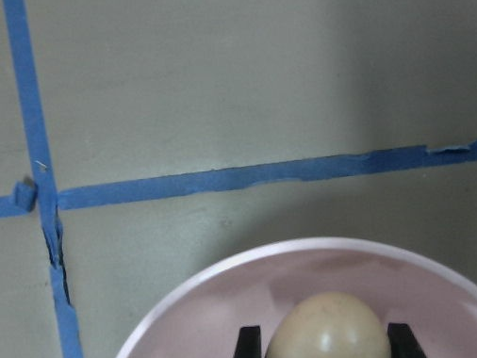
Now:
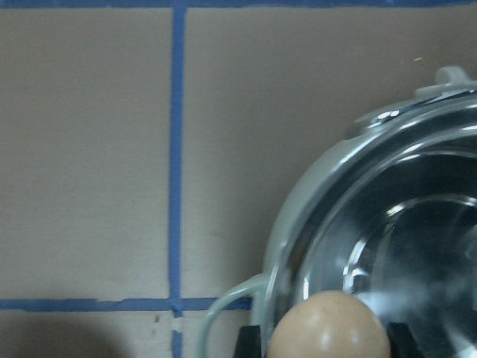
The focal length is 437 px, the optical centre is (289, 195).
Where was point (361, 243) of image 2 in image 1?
out of view
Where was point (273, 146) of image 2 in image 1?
out of view
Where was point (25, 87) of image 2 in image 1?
out of view
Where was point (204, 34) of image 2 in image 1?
out of view
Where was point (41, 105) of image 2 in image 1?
out of view
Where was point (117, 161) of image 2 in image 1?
out of view
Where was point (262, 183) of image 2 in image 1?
out of view
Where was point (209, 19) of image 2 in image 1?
out of view
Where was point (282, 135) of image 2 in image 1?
out of view
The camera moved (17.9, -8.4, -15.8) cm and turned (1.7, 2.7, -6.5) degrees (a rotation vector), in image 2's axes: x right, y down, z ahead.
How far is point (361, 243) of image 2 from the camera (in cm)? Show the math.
In image 1: out of view, so can't triangulate
Depth ~ 29.7 cm
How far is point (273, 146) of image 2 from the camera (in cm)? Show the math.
In image 1: out of view, so can't triangulate
Depth ~ 35.1 cm
